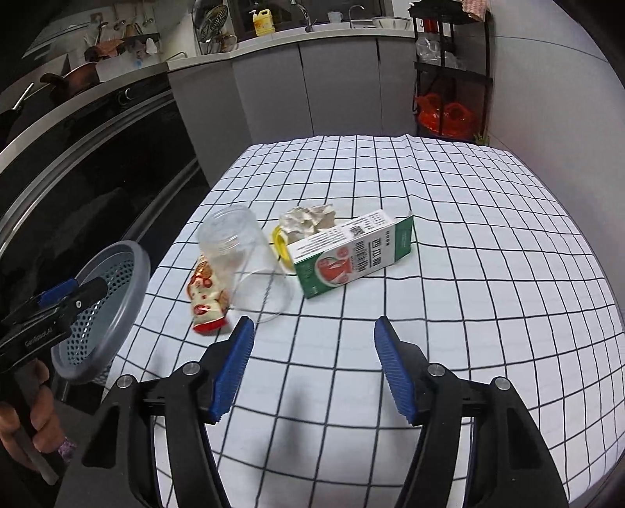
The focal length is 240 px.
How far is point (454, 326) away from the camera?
186 mm

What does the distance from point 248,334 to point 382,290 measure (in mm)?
153

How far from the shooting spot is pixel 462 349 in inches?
6.74

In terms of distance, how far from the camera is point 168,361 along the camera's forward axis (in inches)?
7.96

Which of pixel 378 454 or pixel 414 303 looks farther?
pixel 414 303

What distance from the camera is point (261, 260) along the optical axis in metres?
0.186

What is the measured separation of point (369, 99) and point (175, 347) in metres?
1.215

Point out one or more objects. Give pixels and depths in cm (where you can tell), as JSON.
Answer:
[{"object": "black rack", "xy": [449, 78]}, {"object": "table", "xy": [488, 235], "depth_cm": 25.0}, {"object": "green-and-white carton", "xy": [352, 254], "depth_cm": 21.4}, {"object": "red-and-white snack wrapper", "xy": [205, 301], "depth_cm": 21.0}, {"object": "clear plastic cup", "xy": [244, 266]}]

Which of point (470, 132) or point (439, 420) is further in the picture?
point (470, 132)

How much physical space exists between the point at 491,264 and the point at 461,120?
744 mm

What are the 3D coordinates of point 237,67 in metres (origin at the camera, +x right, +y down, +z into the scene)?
(-0.385, -1.002, 0.853)

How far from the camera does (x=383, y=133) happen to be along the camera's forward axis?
3.476 feet

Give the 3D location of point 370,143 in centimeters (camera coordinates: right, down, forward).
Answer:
(12.1, -26.3, 46.0)

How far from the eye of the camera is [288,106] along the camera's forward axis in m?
1.020

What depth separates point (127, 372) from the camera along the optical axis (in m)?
0.192

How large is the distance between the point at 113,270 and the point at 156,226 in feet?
0.976

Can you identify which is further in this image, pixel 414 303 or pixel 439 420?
pixel 414 303

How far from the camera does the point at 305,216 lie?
0.244m
